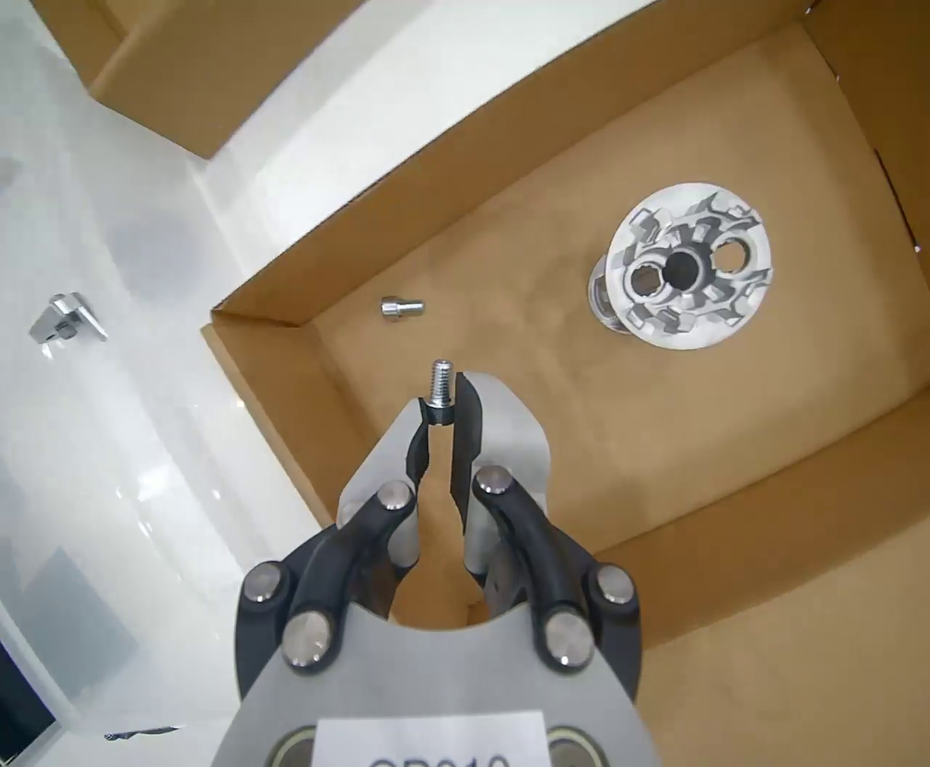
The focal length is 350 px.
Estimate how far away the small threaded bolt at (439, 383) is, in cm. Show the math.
Real size ~ 1.7 cm
Opposite edges: (439, 407), (440, 359)
Apparent size = sqrt((440 - 439)**2 + (407 - 359)**2) = 48 px
Distance from the camera = focal length * real size / apparent size = 350 * 1.7 / 48 = 12.4 cm
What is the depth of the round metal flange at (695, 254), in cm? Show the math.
Real size ~ 5.7 cm
Opposite edges: (644, 340), (733, 193)
Apparent size = sqrt((733 - 644)**2 + (340 - 193)**2) = 172 px
Distance from the camera = focal length * real size / apparent size = 350 * 5.7 / 172 = 11.6 cm
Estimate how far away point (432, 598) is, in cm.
19.4
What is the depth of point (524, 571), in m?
0.070
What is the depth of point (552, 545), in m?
0.071
